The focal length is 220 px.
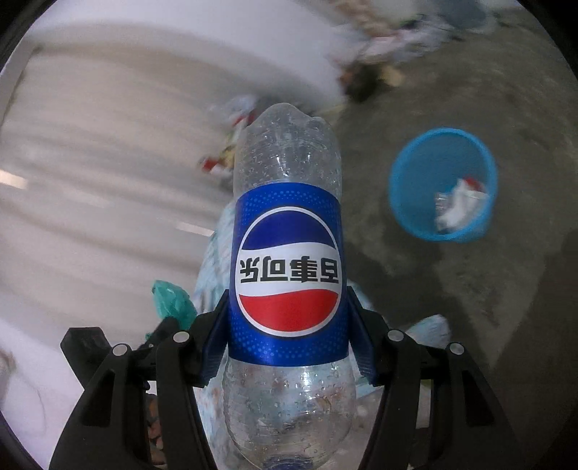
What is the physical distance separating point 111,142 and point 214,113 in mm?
692

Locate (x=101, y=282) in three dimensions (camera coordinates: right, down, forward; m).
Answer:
(-1.242, 0.294, 1.084)

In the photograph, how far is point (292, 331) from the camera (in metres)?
0.08

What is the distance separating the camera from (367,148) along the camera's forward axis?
0.85 metres

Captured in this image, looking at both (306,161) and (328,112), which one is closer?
(306,161)

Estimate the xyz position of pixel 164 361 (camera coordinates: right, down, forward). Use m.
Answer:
(-0.041, 0.042, 0.059)

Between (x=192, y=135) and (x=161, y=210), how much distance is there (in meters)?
0.50

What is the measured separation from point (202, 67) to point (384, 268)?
59.08 inches

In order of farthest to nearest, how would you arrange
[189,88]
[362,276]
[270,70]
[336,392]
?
[189,88], [270,70], [362,276], [336,392]

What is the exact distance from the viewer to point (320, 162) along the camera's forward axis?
110mm

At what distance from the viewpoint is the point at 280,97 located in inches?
43.99

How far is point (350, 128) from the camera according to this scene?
0.98 m

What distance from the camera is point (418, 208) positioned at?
1.612 ft

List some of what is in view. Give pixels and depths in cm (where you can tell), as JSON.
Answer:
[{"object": "empty clear Pepsi bottle", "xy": [287, 260]}, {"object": "blue trash basket", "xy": [443, 184], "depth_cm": 49.5}]

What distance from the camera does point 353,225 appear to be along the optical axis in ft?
2.78

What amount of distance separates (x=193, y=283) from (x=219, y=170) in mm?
776

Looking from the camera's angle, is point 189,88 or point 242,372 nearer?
point 242,372

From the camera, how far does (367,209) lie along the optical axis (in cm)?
79.5
